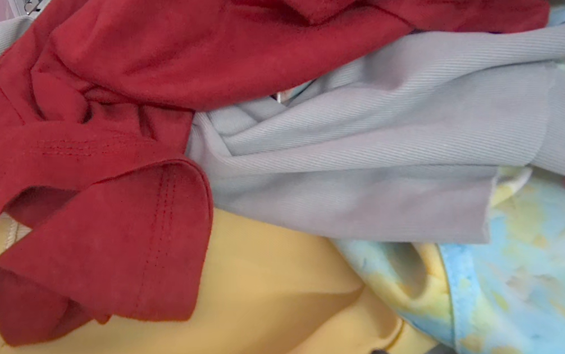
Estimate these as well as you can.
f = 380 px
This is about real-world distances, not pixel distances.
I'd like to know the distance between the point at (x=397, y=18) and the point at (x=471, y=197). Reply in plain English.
Estimated: 7.8 cm.
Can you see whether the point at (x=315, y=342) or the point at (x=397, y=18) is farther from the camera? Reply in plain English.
Probably the point at (x=397, y=18).
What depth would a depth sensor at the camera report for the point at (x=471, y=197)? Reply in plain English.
It's 15.4 cm away.
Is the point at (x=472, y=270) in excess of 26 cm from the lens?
no
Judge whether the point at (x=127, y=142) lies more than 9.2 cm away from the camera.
yes
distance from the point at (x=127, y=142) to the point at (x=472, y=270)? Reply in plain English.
Somewhere around 13.7 cm.
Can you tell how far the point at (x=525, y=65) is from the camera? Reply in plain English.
Depth: 18.6 cm.
